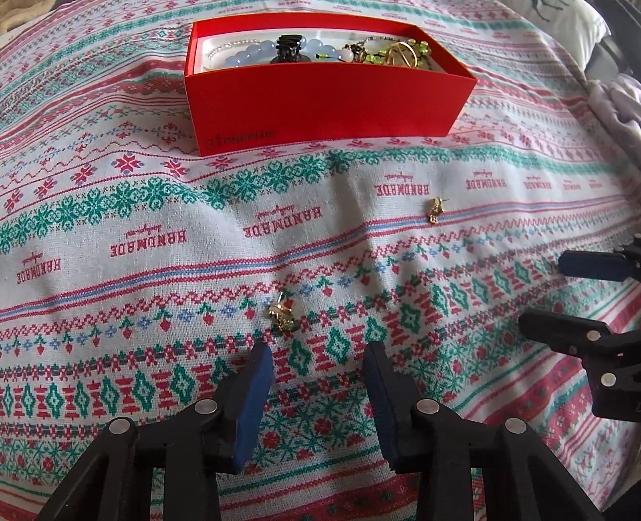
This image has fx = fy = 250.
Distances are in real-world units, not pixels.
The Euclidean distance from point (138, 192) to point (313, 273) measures 4 inches.
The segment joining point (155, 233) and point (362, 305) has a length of 4 inches.
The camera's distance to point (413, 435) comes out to 3 inches.
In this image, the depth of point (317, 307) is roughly 5 inches.
